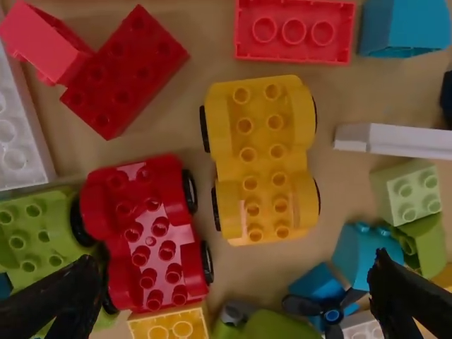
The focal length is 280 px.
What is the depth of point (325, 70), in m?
0.168
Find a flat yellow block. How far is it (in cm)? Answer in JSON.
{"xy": [169, 323], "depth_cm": 17.5}
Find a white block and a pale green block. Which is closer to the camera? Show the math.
White block: at (402, 140), depth ~ 13.9 cm
Pale green block: at (408, 191), depth ~ 16.8 cm
Comparison: 13.9 < 16.8
Closer to the camera: white block
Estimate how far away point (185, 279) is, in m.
0.158
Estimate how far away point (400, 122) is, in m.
0.179
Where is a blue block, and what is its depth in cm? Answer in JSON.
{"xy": [407, 27], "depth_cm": 13.6}
